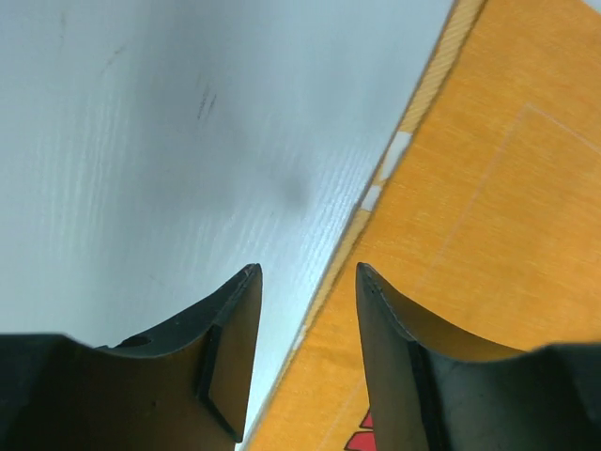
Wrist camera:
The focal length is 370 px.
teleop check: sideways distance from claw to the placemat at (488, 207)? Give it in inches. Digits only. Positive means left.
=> -3.7
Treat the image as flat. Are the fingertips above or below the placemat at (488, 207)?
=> below
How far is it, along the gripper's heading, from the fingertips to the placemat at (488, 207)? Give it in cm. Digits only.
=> 5.1
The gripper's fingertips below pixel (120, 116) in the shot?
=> yes
